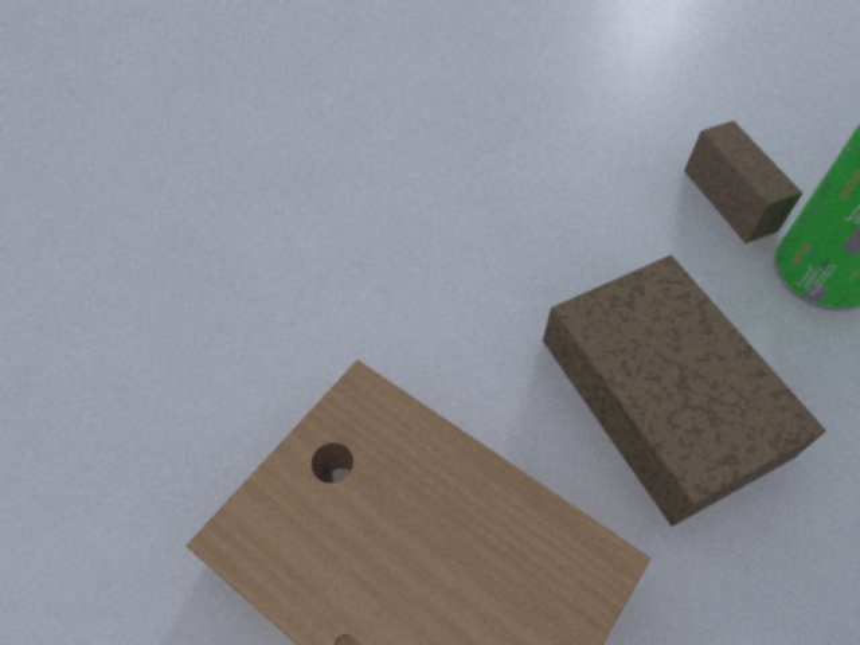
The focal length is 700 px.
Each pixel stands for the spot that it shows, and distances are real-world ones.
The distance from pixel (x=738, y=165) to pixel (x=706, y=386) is 14.1 centimetres.
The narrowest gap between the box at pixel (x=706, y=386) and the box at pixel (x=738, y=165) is 6.4 centimetres.
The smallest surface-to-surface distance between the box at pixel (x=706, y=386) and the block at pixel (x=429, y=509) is 2.9 centimetres.
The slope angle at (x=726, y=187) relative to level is 90°.
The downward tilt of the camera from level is 57°.
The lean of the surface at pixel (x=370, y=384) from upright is 90°.
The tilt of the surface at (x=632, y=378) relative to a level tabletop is 0°.
